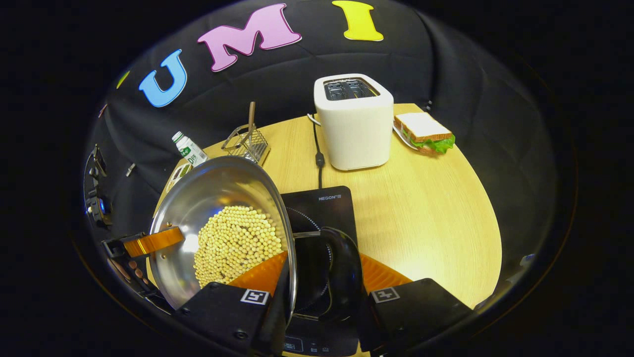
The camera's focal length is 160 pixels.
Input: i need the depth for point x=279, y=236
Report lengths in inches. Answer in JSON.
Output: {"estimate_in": 6.6}
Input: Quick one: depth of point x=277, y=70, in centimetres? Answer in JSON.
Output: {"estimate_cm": 44.0}
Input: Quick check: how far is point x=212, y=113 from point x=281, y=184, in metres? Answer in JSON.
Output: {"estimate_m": 0.586}
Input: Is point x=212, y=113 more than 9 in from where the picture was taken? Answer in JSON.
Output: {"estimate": true}
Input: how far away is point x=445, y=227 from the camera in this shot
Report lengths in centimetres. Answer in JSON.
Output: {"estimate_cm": 19.9}
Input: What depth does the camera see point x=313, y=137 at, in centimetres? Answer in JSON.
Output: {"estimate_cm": 43.4}
